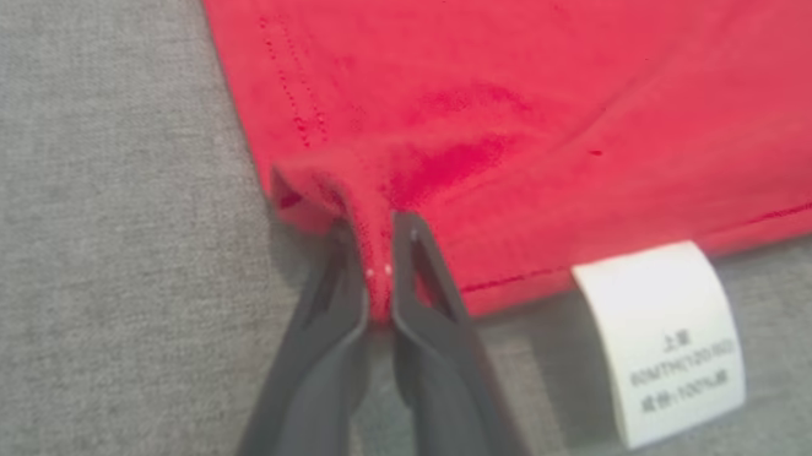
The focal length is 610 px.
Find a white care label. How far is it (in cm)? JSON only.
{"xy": [654, 291], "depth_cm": 10.4}
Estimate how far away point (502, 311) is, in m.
0.12
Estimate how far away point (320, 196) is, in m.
0.11
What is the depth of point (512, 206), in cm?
12.8
